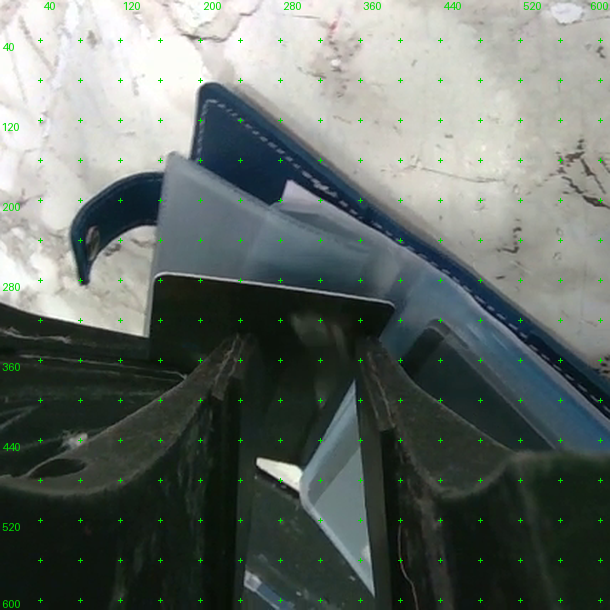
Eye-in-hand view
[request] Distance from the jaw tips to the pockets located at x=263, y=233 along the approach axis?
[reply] 22 millimeters
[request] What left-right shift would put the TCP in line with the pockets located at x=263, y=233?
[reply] left: 11 millimeters
